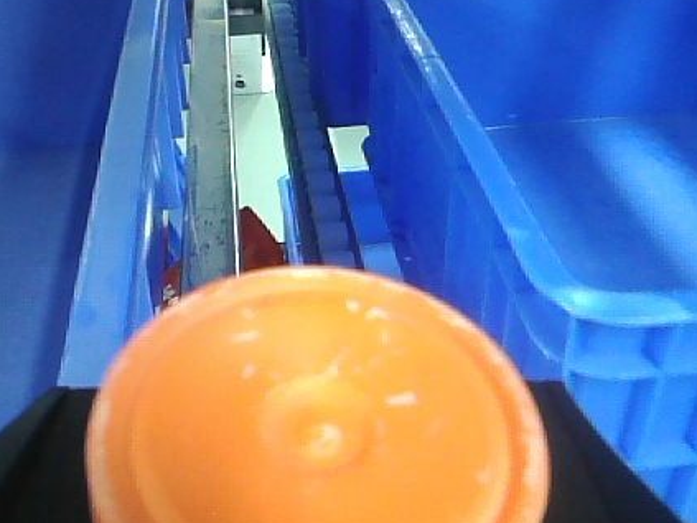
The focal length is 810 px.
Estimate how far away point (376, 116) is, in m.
0.605
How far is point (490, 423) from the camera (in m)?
0.083
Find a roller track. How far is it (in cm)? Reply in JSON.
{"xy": [312, 159], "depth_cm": 65.1}
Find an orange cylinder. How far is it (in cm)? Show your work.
Pixel: (318, 423)
Edge pixels: (86, 451), (547, 451)
Span in pixels = 547 - 86 = 461 px
Actual span: about 4.7 cm
Distance = focal length * actual span / span in pixels = 810 * 4.7 / 461 = 8.3 cm
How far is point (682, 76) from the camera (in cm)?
67.6
